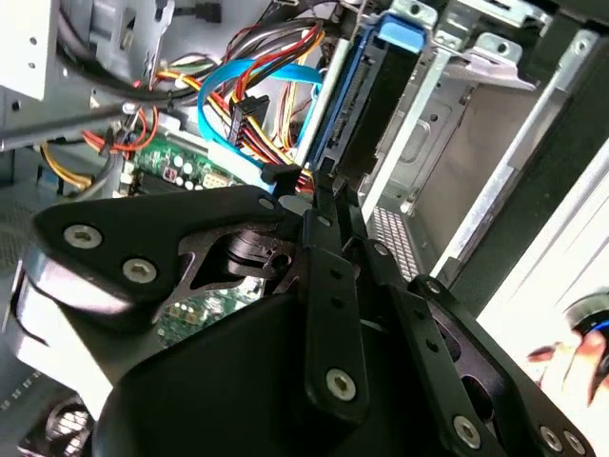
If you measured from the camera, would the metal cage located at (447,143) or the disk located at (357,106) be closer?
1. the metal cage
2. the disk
2
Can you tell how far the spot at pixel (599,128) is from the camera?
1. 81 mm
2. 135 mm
2
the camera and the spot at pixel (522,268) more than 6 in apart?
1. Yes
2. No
1
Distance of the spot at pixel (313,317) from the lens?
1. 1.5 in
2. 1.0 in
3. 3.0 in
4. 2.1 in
3
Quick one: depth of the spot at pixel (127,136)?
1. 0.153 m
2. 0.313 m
2
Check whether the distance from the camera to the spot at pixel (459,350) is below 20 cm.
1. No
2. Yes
2
